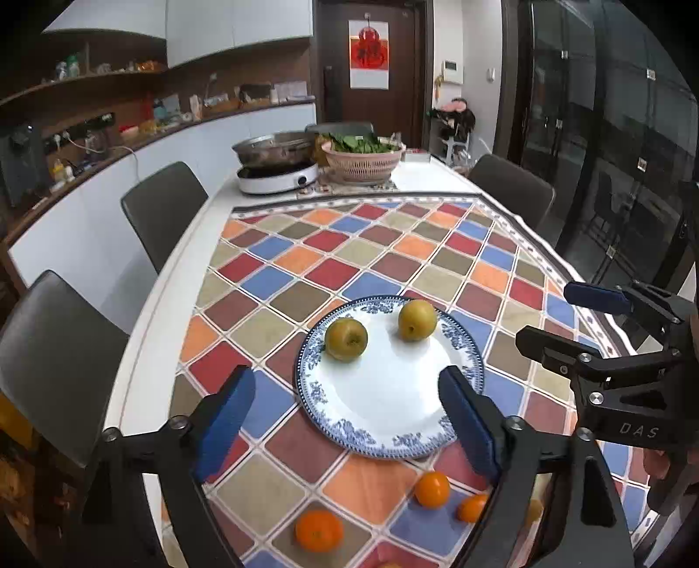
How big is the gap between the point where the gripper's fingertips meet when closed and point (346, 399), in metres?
0.164

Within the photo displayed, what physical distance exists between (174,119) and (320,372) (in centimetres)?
215.9

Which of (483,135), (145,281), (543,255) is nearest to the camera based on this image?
(543,255)

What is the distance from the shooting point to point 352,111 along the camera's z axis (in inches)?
74.39

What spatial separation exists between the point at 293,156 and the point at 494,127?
5.507 feet

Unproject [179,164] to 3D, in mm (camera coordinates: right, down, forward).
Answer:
(-602, -480, 747)

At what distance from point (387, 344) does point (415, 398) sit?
79 mm

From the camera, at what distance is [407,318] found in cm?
31.4

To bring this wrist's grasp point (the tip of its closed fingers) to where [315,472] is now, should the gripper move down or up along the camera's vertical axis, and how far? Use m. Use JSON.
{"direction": "down", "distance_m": 0.135}

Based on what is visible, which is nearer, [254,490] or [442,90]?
[254,490]

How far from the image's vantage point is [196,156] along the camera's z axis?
4.800 ft

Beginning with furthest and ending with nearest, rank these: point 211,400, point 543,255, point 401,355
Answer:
point 543,255 > point 401,355 > point 211,400

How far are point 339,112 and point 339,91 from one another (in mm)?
196

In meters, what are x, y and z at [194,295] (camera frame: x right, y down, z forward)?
(-0.260, -0.002, 0.407)

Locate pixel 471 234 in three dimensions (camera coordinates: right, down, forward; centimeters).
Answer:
(27.2, -13.6, 53.2)

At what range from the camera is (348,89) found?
5.745 feet

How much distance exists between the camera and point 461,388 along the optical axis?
9.4 cm

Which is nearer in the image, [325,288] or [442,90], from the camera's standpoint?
[325,288]

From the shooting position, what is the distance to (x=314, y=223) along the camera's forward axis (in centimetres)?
56.9

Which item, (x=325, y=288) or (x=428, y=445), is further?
(x=325, y=288)

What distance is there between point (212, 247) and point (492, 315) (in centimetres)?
54.2

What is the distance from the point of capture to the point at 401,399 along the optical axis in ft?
0.899

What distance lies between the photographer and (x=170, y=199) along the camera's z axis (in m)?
0.698

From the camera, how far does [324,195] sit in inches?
26.83

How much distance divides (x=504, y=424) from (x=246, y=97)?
2168mm

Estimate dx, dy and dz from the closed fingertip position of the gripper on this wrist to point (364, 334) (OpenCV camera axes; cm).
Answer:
(2.0, 0.7, 17.1)

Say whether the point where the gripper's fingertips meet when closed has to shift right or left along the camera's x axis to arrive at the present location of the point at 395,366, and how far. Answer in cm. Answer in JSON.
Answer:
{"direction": "right", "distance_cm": 5.8}
